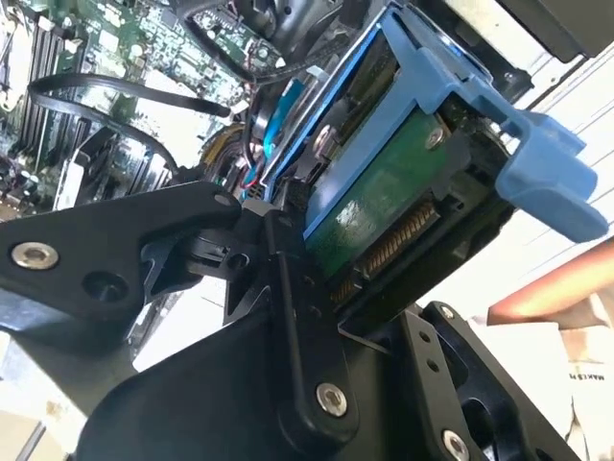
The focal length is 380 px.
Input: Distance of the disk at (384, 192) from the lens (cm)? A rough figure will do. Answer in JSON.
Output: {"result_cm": 10}
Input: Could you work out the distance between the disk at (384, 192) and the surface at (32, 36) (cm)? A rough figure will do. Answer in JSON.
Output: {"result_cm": 34}
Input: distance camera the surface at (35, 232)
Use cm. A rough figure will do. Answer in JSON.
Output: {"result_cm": 7}
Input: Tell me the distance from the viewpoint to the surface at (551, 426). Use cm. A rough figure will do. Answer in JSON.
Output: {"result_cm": 9}
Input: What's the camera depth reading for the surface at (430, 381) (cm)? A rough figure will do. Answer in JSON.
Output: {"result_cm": 8}
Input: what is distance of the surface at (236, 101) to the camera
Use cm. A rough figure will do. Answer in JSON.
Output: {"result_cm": 32}
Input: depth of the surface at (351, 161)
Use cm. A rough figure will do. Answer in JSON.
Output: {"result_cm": 12}
